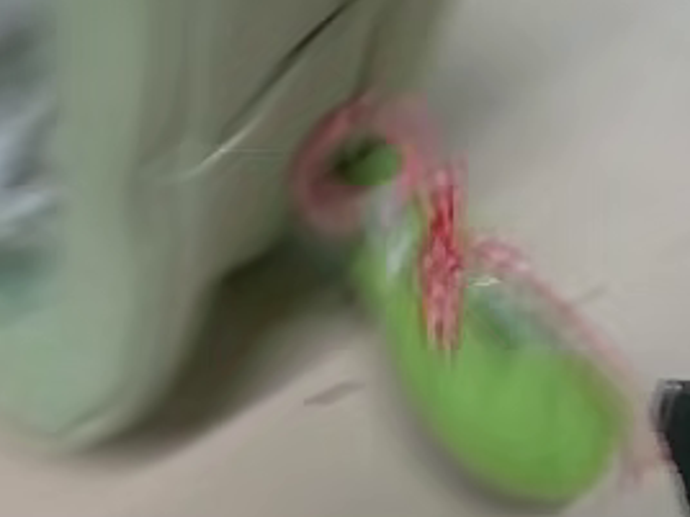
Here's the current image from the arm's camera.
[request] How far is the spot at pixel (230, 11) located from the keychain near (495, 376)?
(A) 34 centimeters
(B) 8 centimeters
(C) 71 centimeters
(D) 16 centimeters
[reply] (B) 8 centimeters
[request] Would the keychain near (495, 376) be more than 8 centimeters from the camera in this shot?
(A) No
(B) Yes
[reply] (B) Yes
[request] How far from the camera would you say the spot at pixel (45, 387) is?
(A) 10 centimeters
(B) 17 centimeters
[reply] (B) 17 centimeters
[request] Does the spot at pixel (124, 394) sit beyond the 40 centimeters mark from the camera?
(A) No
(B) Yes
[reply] (A) No
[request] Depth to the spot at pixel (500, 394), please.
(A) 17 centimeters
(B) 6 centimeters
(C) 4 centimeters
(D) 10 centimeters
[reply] (A) 17 centimeters
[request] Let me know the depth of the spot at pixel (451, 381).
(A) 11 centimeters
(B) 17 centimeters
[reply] (B) 17 centimeters
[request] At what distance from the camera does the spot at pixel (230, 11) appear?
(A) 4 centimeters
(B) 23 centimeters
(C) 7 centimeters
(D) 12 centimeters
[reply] (D) 12 centimeters
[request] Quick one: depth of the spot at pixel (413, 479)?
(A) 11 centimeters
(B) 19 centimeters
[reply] (B) 19 centimeters
